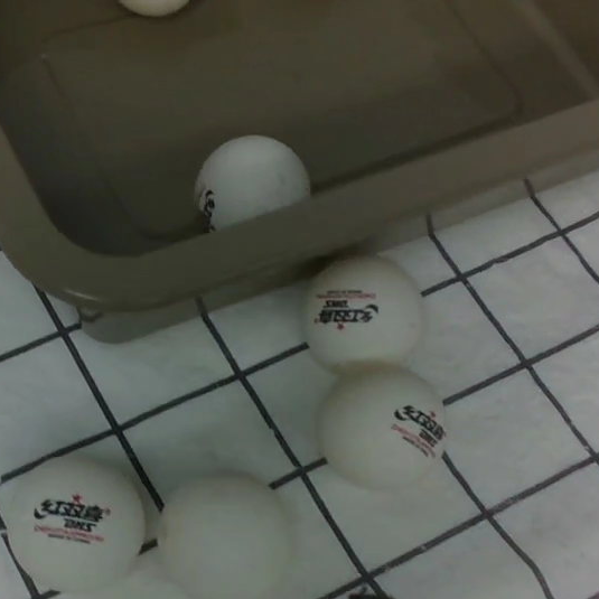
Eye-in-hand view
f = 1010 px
Side to side, the width of the table tennis ball at (x=76, y=511) is about 3.8 cm.
The distance between the camera and the table tennis ball at (x=76, y=511) comes out to 27.2 cm.
